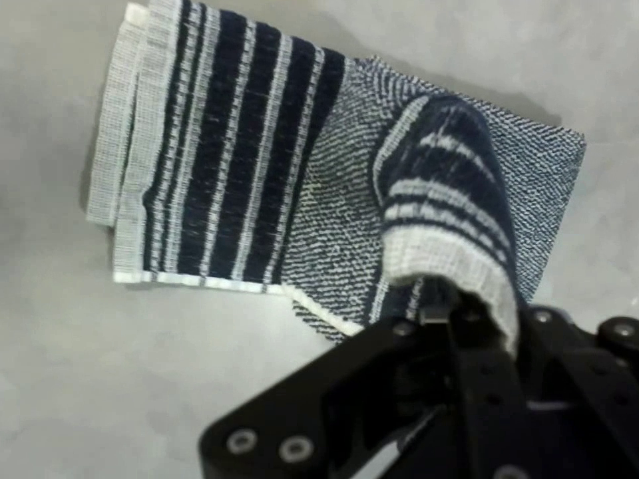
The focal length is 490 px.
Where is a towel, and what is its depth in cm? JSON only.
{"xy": [275, 183], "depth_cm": 26.9}
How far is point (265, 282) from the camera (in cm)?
29.3
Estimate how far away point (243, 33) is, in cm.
24.4
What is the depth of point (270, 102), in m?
0.26
